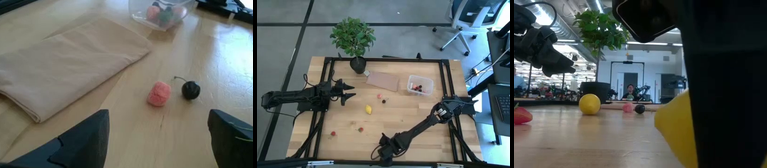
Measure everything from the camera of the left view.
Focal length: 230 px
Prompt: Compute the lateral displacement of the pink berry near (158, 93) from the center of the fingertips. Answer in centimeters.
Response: 2.0 centimetres to the right

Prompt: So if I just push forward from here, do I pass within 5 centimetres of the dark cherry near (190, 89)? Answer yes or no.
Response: no

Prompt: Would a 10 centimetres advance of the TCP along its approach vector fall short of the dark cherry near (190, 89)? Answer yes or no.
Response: yes

